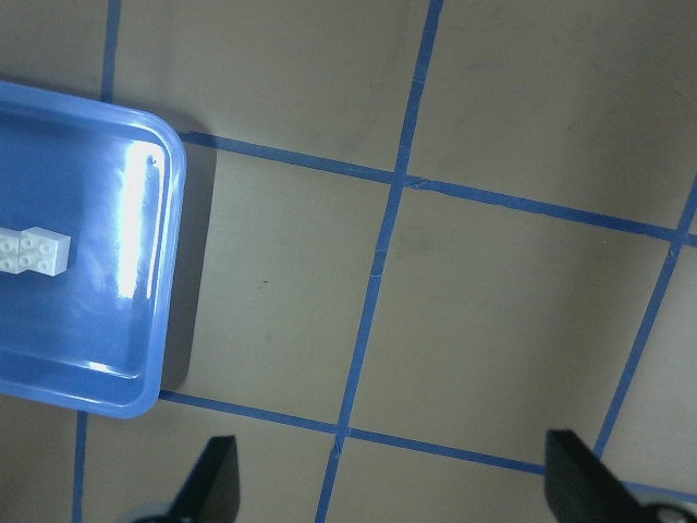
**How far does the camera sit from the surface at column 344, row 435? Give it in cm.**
48.0 centimetres

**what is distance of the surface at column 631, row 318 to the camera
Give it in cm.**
43.9 centimetres

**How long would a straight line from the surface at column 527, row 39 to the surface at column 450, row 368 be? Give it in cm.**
28.0 centimetres

